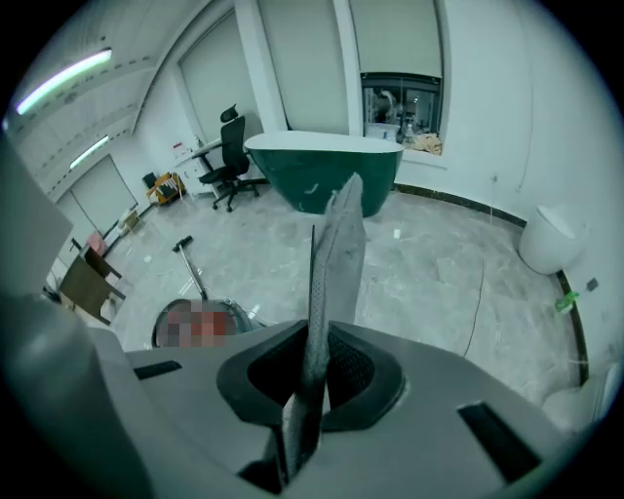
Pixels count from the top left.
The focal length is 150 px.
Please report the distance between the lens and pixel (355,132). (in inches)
Approximately 46.4in.
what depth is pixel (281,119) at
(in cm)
Approximately 138.9cm.
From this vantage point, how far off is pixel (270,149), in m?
Approximately 0.893m.
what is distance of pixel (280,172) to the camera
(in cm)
Approximately 104.1cm.
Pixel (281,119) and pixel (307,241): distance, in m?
Approximately 1.541m.
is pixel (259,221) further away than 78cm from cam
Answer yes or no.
Yes.
